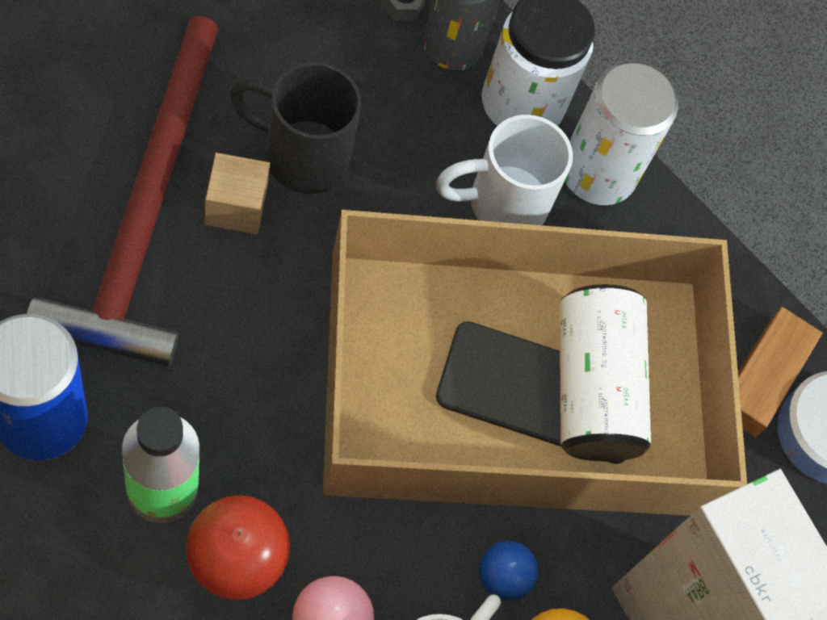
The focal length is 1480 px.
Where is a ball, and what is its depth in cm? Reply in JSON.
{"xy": [508, 571], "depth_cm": 105.0}
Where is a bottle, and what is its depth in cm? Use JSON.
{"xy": [161, 465], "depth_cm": 97.7}
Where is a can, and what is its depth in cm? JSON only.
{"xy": [604, 374], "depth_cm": 108.4}
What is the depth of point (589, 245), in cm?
115.2
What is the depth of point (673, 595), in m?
0.998
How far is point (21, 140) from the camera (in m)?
1.182
